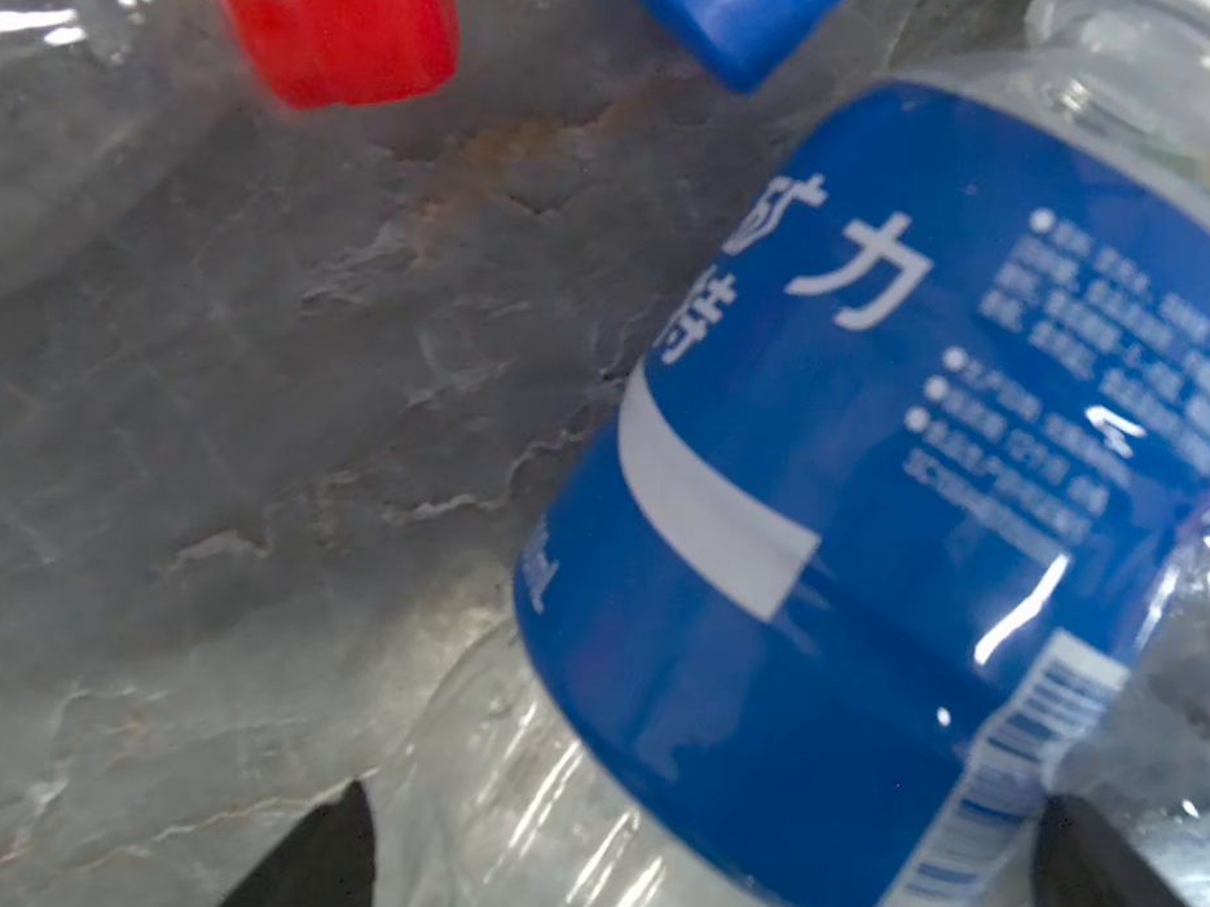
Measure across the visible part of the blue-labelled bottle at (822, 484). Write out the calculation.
Actual size ≈ 5.4 cm
Opposite edges: (637, 369), (1125, 672)
Size in pixels = √((1125 - 637)² + (672 - 369)²) = 574 px
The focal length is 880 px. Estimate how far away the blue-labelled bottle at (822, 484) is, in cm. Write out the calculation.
Distance from the camera = focal length × actual size / size in pixels = 880 × 5.4 / 574 = 8.3 cm
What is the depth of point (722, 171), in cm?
13.2
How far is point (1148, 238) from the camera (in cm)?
7.8
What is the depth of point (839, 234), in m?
0.083
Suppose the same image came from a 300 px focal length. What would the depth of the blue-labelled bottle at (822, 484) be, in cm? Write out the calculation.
Distance from the camera = focal length × actual size / size in pixels = 300 × 5.4 / 574 = 2.8 cm
